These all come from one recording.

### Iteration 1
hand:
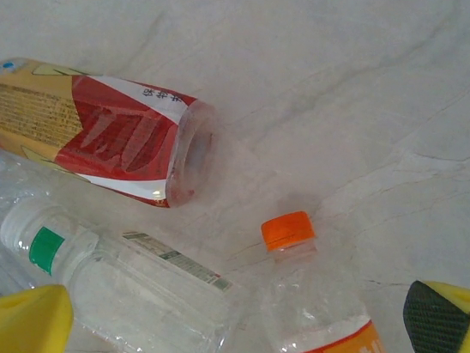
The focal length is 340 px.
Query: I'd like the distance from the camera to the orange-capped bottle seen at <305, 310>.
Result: 7.1 inches
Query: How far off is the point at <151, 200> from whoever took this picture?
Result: 7.4 inches

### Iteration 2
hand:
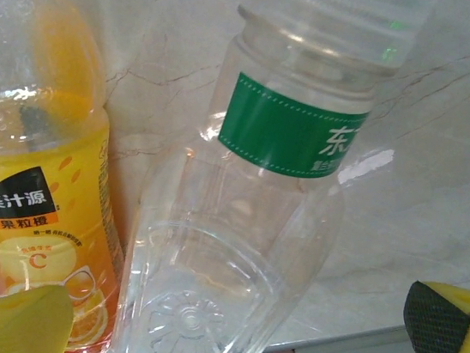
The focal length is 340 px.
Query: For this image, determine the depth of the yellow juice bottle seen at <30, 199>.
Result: 4.5 inches
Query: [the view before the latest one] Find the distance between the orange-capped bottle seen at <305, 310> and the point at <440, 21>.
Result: 8.0 inches
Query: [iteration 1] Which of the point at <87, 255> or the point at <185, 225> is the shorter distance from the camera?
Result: The point at <87, 255>
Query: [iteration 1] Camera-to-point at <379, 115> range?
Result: 8.8 inches
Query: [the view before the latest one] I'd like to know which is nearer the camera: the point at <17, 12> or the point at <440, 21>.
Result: The point at <440, 21>
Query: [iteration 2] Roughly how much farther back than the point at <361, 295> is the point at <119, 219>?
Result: 1.3 inches
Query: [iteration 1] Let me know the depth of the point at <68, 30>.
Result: 10.7 inches
